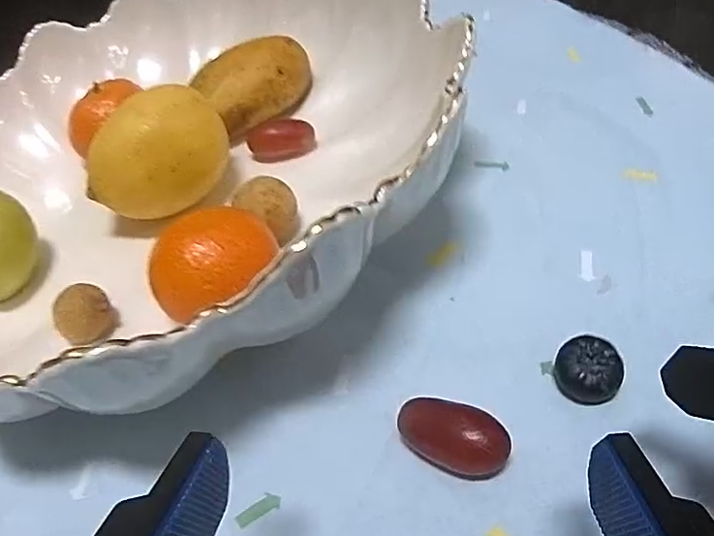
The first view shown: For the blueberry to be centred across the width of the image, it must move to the left.
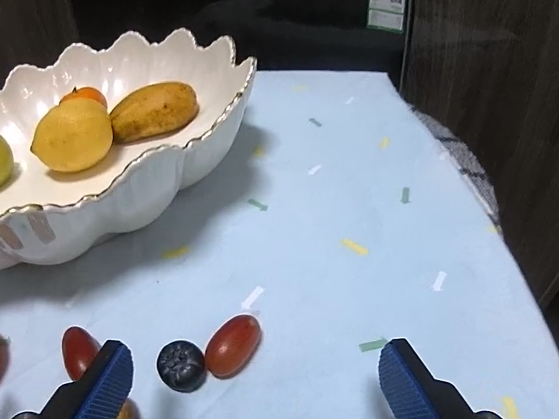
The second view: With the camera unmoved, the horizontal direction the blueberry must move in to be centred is right.
